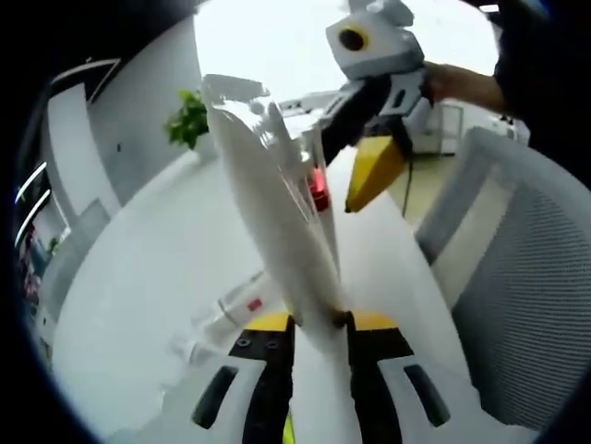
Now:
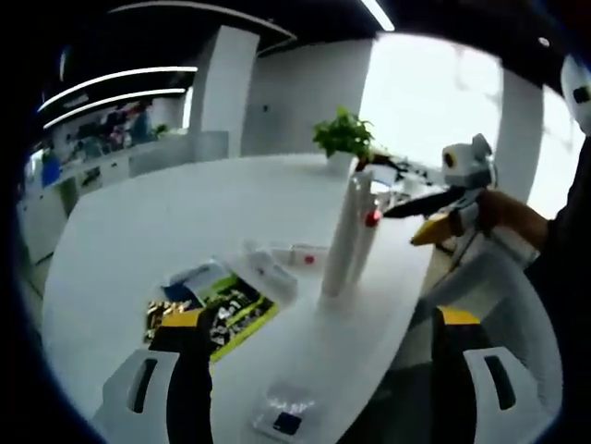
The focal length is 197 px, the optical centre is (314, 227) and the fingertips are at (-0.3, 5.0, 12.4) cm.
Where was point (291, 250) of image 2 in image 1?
[223, 314]
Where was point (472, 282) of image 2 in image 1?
[473, 185]
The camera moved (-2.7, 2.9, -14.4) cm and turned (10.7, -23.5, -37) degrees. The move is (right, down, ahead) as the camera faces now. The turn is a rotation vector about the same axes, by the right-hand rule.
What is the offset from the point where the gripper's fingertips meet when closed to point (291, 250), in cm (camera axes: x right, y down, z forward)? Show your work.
In image 1: (223, 314)
Lens distortion: noticeable, but triangulation still works here
Without the rotation = (223, 314) rotated by (-10.7, 23.5, 37) degrees = (260, 298)
Disparity in y = 298 - 250 = 48 px
Pixels from centre = 298 - 227 = 71 px
Depth = (focal length × move down - pixels from centre × move ahead) / disparity = (197 × 2.9 - 71 × (-14.4)) / 48 = (571.3 - (-1022.4)) / 48 = 1593.7 / 48 = 33.2 cm
Right of the camera = (x - centre x) × depth / focal length = (291 - 314) × 33.2 / 197 = -3.9 cm
Down from the camera = (y - centre y) × depth / focal length = (250 - 227) × 33.2 / 197 = 3.9 cm
Offset = (right, down, depth) - fingertips = (-3.9, 3.9, 33.2) - (-0.3, 5.0, 12.4) = (-3.6, -1.1, 20.8) cm
Would closing now pinch that exact spot? no
